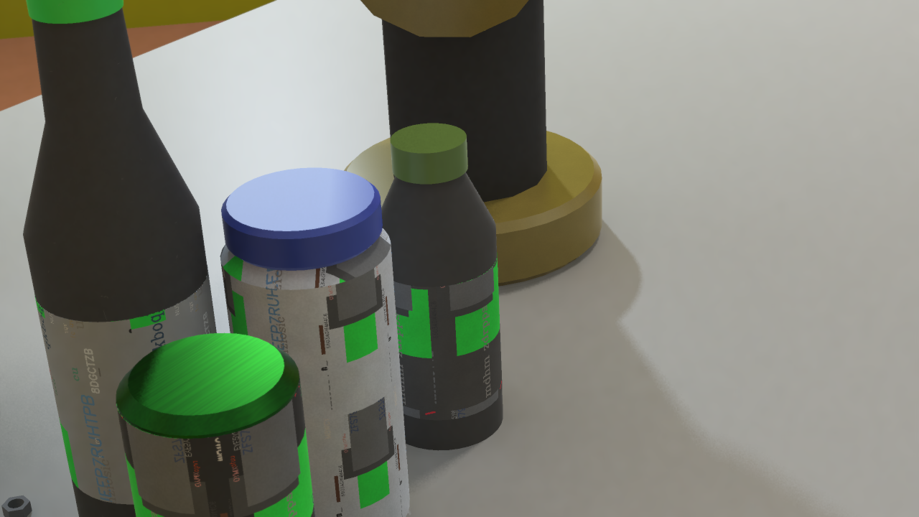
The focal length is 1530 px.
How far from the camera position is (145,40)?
308.2cm

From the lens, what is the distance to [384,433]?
0.56m

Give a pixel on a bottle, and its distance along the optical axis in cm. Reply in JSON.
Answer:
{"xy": [444, 291], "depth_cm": 60.0}

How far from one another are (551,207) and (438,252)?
172mm

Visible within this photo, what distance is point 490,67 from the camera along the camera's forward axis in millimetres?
734

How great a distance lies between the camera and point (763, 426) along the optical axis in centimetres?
64.0

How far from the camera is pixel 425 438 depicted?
0.63 meters

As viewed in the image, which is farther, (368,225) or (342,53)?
(342,53)

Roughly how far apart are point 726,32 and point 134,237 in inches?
26.07

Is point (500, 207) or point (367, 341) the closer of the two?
point (367, 341)

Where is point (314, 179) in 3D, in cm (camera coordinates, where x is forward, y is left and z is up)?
(54.7, 5.2, 2.8)

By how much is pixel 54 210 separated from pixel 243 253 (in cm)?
6.4

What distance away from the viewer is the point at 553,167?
0.80 metres

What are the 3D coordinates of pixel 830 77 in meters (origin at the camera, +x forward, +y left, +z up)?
(0.990, -0.241, 0.118)

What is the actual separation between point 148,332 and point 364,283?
75mm

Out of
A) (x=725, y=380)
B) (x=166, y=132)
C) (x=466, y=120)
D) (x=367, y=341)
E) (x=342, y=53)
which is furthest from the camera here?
(x=342, y=53)

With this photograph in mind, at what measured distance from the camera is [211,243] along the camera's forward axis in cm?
81.7

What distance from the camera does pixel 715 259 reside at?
2.539ft
